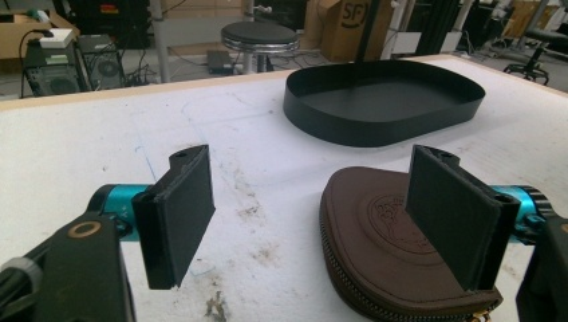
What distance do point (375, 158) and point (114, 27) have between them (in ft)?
8.476

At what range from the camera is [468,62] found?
62.3cm

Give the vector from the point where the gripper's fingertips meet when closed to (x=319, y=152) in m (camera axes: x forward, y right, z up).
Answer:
(0.169, 0.025, 0.016)

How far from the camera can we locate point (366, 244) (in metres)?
0.163

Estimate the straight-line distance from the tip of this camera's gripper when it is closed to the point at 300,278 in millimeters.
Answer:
86

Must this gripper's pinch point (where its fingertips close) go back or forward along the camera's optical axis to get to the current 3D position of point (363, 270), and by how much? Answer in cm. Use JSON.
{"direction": "forward", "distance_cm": 3.8}

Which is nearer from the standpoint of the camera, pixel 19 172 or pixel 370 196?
pixel 370 196

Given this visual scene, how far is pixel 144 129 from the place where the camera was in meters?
0.285

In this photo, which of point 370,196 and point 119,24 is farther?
point 119,24

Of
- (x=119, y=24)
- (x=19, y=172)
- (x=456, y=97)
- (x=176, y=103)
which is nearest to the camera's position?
(x=19, y=172)

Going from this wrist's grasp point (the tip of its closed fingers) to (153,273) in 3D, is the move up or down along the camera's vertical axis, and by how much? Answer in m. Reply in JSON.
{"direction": "down", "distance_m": 0.021}

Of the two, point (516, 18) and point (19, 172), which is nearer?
point (19, 172)

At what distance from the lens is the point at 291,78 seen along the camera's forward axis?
0.359 metres

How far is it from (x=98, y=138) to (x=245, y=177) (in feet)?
0.474

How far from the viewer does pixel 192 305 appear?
6.05 inches

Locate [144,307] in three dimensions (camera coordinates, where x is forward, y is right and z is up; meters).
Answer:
(0.150, -0.073, -0.076)

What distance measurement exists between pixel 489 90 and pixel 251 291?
52.4 cm

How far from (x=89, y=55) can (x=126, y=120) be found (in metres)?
1.327

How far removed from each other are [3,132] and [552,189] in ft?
1.666

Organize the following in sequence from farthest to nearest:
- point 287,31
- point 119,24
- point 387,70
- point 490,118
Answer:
point 119,24 > point 287,31 > point 387,70 > point 490,118

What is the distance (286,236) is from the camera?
19.6 centimetres

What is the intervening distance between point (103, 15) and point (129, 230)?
271.0 cm

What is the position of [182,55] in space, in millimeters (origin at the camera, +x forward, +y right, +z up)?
(2311, -808, 840)

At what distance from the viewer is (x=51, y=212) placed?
194mm

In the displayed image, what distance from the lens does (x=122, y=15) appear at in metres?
2.166

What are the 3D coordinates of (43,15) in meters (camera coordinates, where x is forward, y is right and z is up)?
(2.065, -1.720, 1.040)

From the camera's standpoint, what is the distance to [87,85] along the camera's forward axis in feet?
4.430
